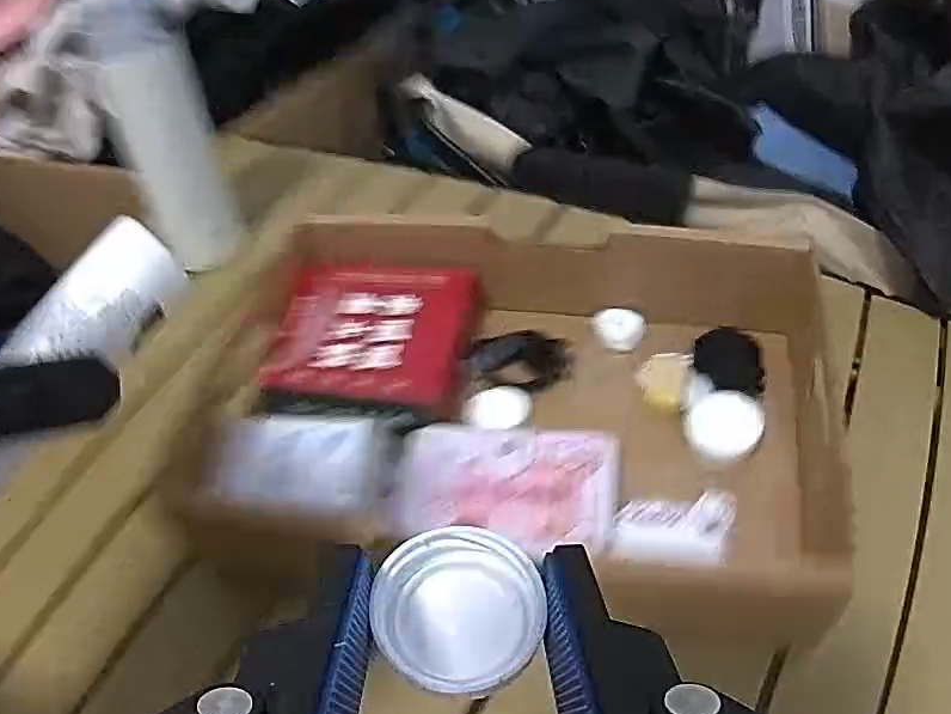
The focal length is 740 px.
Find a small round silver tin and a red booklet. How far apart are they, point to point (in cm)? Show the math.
Small round silver tin: at (459, 611), depth ≈ 11.4 cm
Red booklet: at (378, 330), depth ≈ 41.0 cm
Difference across the image ≈ 7.7 cm
Depth difference = 41.0 − 11.4 = 29.6 cm
Total distance = √(difference across the image² + depth difference²) = √(7.7² + 29.6²) = 30.6 cm
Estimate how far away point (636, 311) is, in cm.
43.7
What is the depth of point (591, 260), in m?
0.429
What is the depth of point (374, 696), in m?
0.307
